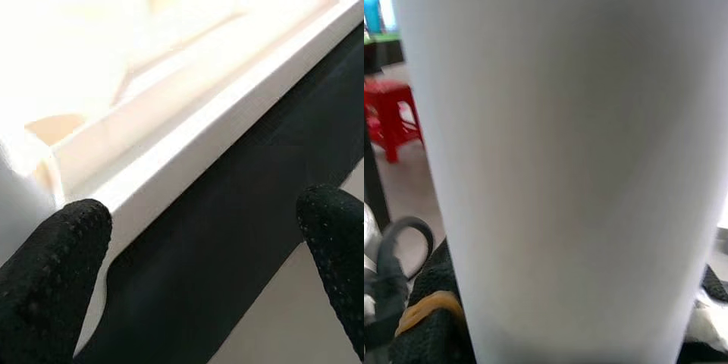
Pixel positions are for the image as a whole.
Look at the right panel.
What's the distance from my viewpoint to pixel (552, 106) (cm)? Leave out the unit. 4.4
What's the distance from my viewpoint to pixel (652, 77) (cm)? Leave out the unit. 4.3
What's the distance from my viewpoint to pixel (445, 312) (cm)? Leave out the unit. 6.4
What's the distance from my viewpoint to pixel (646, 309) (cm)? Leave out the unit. 6.0
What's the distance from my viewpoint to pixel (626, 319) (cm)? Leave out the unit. 6.1
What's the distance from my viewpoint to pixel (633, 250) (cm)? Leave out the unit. 5.3
